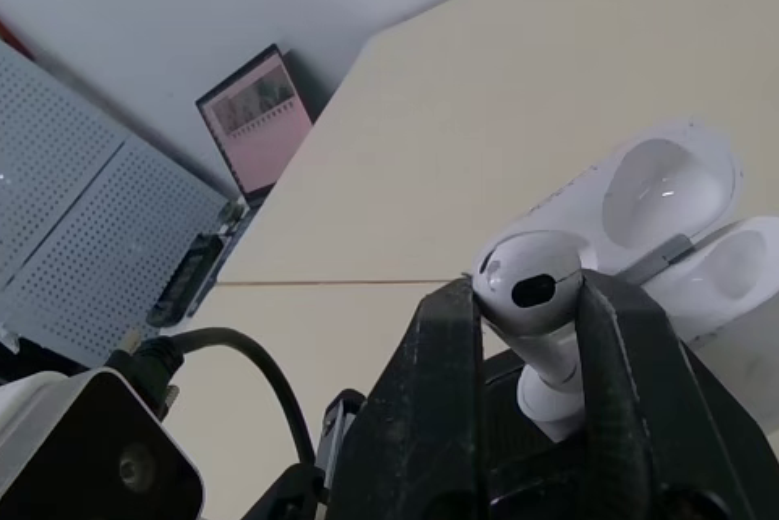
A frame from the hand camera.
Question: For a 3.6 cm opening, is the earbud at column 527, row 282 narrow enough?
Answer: Yes

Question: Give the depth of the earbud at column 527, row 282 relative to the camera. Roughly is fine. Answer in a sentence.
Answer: Its depth is about 9 cm.

